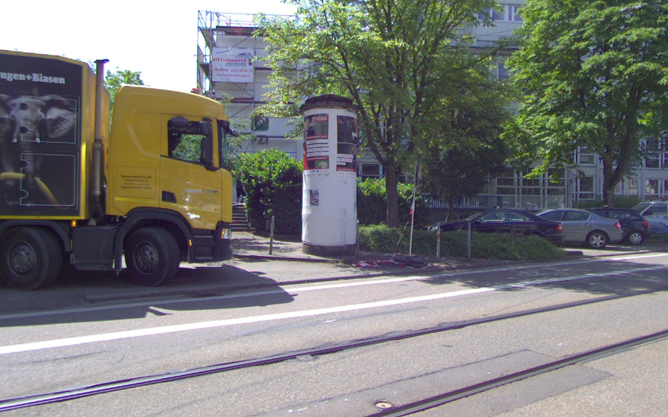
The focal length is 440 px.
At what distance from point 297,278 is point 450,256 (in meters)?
5.20

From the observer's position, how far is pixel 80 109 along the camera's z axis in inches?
290

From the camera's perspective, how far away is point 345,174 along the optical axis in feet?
39.7

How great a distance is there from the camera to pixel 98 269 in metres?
8.91

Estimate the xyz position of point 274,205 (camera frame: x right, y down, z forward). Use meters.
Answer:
(-2.27, -0.11, 16.74)

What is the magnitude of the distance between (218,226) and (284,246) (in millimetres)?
5001

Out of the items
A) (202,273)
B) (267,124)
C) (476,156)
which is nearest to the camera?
(202,273)

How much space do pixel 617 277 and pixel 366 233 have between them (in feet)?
22.5

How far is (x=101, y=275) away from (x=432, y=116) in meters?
11.9

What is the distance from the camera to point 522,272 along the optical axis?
9979 millimetres

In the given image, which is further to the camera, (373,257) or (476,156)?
(476,156)

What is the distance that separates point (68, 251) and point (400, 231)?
9104 mm

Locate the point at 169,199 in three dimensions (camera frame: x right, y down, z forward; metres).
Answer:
(-3.00, -0.16, 7.93)

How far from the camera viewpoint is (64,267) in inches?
351

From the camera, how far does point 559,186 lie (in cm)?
3206

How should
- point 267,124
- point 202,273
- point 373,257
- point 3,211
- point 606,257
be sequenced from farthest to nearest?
point 267,124
point 606,257
point 373,257
point 202,273
point 3,211

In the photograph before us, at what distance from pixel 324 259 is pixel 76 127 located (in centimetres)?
626

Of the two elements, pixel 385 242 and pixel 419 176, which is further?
pixel 419 176

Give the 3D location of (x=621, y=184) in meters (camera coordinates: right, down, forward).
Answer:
(26.10, -2.08, 41.65)

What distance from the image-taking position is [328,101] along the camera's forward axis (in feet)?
38.9

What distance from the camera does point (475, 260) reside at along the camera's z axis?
12.0 meters

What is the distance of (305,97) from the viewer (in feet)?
40.3

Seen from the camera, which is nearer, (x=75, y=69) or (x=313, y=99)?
(x=75, y=69)
